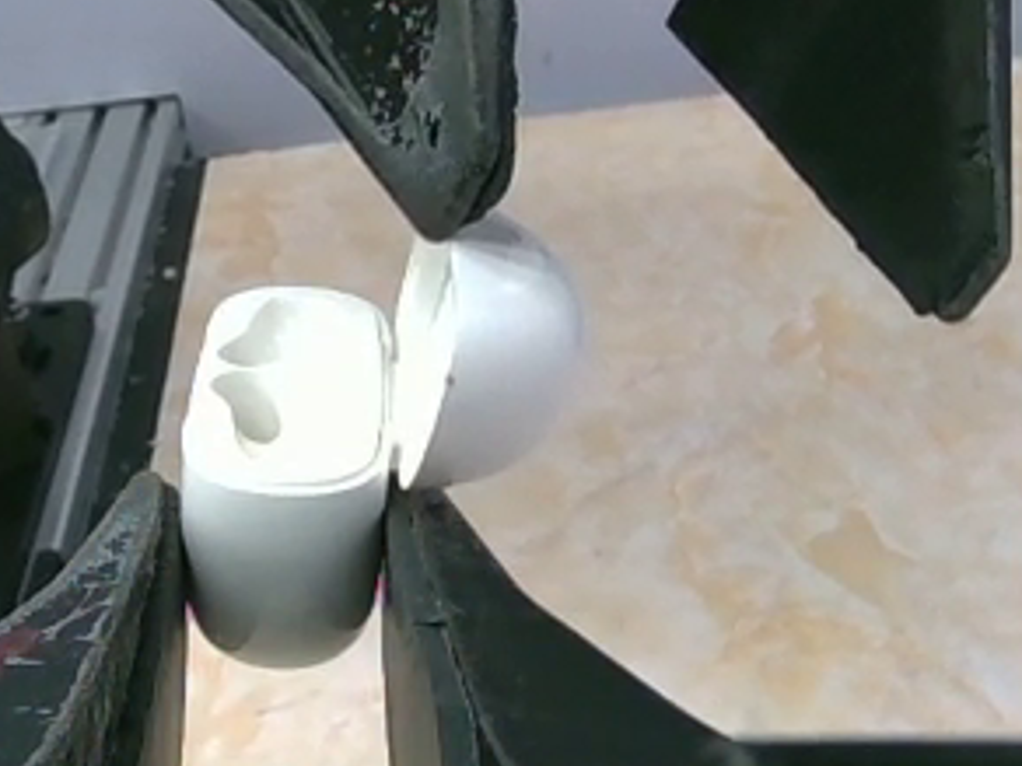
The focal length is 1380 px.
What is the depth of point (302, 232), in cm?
65.1
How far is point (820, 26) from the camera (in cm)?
19.7
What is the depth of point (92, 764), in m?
0.080
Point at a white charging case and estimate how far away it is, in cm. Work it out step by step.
Position in the image: (327, 396)
Edge pixels: (194, 570), (517, 225)
Apparent span = √((517 - 194)² + (570 - 225)²) = 473 px
True span ≈ 4.7 cm
Depth = focal length × true span / apparent span = 1380 × 4.7 / 473 = 13.7 cm
